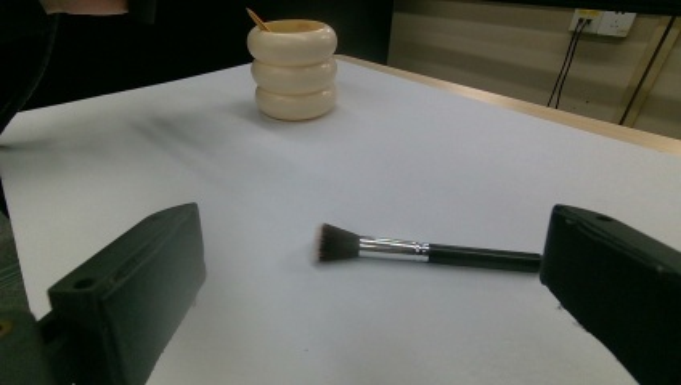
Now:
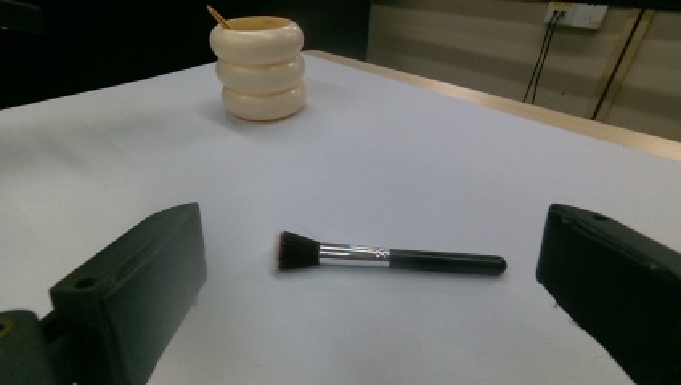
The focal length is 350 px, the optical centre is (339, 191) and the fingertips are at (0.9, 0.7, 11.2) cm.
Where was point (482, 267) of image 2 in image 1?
[521, 263]
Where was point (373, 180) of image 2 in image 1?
[406, 178]
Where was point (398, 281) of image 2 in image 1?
[436, 275]
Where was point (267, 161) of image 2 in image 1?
[301, 158]
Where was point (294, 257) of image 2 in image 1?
[335, 249]
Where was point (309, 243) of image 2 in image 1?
[349, 236]
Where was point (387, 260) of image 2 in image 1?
[427, 255]
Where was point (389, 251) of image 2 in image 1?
[429, 245]
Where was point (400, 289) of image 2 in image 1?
[437, 283]
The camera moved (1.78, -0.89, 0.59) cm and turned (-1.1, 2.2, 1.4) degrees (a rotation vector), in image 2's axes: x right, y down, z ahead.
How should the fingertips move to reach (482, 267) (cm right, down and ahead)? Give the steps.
Match in image 1: (521, 263)
Lens distortion: small
With the camera's turn undone = (521, 263) rotated by (1.1, -2.2, -1.4) degrees = (505, 251)
Parallax in x = 505 - 482 = 23 px
Pixels from centre = 505 - 339 = 166 px
Depth = (focal length * move right - pixels from centre * move ahead) / parallax = (350 * 1.78 - 166 * 0.59) / 23 = (623 - 97.94) / 23 = 525.06 / 23 = 22.8 cm
Right of the camera = (x - centre x) * depth / focal length = (482 - 339) * 22.8 / 350 = 9.3 cm
Down from the camera = (y - centre y) * depth / focal length = (267 - 191) * 22.8 / 350 = 5.0 cm
Offset = (right, down, depth) - fingertips = (9.3, 5.0, 22.8) - (0.9, 0.7, 11.2) = (8.4, 4.3, 11.6) cm
If I closed now, would that point be between the fingertips? no
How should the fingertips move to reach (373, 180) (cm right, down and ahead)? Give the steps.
Match in image 1: (406, 178)
Lens distortion: small
With the camera's turn undone = (406, 178) rotated by (1.1, -2.2, -1.4) degrees = (392, 170)
Parallax in x = 392 - 373 = 19 px
Pixels from centre = 392 - 339 = 53 px
Depth = (focal length * move right - pixels from centre * move ahead) / parallax = (350 * 1.78 - 53 * 0.59) / 19 = (623 - 31.27) / 19 = 591.73 / 19 = 31.1 cm
Right of the camera = (x - centre x) * depth / focal length = (373 - 339) * 31.1 / 350 = 3.0 cm
Down from the camera = (y - centre y) * depth / focal length = (180 - 191) * 31.1 / 350 = -1.0 cm
Offset = (right, down, depth) - fingertips = (3.0, -1.0, 31.1) - (0.9, 0.7, 11.2) = (2.1, -1.7, 19.9) cm
If I closed now, would that point be between the fingertips? no
